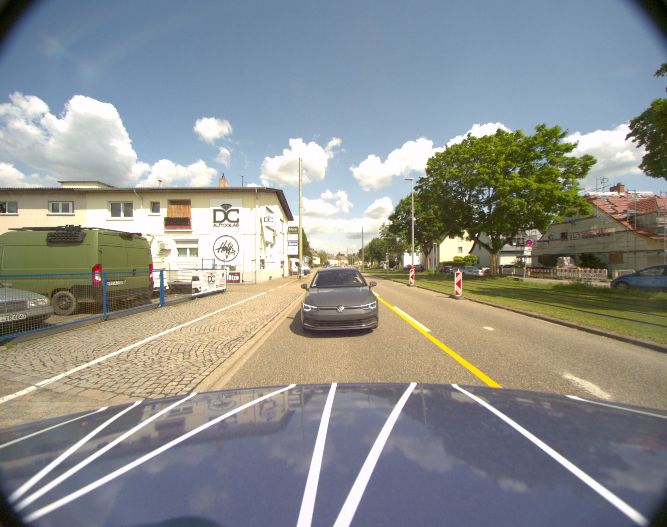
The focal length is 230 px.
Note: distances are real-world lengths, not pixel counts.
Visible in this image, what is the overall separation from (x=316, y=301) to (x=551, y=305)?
33.3 feet

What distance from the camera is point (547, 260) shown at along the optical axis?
29.4 m

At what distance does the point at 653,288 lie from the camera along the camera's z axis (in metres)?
11.3

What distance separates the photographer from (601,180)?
25.2 metres

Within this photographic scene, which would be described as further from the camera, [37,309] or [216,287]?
[216,287]

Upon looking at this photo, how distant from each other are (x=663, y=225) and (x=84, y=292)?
4048 cm

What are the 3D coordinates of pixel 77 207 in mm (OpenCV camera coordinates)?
(-19652, -4519, 17908)

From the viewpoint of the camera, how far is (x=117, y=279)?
6.37 m

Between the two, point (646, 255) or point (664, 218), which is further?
point (646, 255)

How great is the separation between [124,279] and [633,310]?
1744 centimetres

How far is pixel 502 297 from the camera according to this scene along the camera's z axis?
442 inches

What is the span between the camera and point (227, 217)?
17.8 metres

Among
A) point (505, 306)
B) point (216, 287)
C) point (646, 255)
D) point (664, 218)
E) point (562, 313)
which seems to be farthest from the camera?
point (646, 255)

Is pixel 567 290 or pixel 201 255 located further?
pixel 201 255

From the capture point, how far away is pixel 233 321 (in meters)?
6.88

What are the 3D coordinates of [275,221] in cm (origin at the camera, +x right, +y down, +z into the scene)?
(-564, -419, 2230)

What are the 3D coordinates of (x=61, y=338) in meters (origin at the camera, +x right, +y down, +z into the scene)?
(-6.04, 1.61, 5.18)

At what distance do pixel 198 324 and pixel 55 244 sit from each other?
4680 mm

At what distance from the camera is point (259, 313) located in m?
7.90

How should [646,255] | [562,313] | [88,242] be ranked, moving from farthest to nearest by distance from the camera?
[646,255] > [562,313] > [88,242]

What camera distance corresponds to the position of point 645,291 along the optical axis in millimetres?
11627

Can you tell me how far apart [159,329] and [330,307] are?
14.7ft

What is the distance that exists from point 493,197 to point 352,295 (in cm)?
2328
